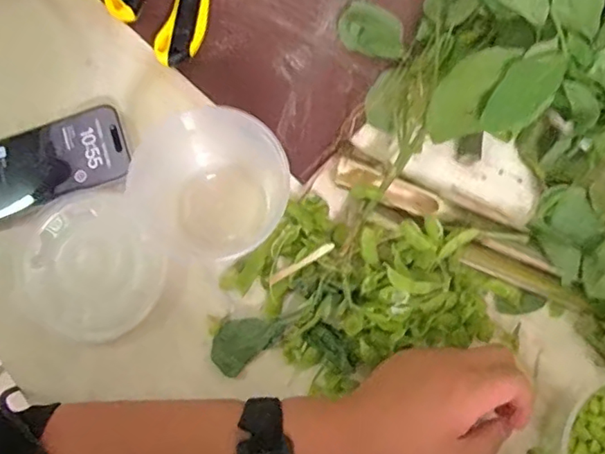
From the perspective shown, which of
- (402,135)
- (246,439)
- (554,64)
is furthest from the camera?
(402,135)

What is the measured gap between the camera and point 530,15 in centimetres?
41.6

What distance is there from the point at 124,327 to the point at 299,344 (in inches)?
5.38

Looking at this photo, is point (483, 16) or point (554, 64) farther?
point (483, 16)

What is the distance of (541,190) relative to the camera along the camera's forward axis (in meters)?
0.461

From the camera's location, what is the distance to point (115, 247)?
434mm

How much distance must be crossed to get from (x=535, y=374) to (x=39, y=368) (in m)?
0.380

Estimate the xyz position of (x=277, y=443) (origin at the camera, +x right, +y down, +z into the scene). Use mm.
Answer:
(-16, 138, 357)

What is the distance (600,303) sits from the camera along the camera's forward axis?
16.74 inches

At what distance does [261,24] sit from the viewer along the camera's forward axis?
1.634 ft

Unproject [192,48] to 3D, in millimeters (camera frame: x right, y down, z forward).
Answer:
(-98, -159, 482)

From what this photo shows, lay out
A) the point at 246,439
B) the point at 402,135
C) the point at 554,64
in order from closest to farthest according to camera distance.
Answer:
the point at 246,439 → the point at 554,64 → the point at 402,135

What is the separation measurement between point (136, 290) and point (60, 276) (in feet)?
0.209

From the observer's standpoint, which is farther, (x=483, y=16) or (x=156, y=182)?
(x=483, y=16)

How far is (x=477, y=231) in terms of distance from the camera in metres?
0.428

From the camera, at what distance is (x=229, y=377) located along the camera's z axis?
0.427 meters

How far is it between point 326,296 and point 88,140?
23.8 cm

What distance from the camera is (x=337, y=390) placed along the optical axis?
41.8 cm

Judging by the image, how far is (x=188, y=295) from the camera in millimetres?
435

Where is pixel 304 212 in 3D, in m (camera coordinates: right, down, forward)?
(0.001, -0.012, 0.444)

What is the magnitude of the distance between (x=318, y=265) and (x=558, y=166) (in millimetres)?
217

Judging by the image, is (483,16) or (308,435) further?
(483,16)
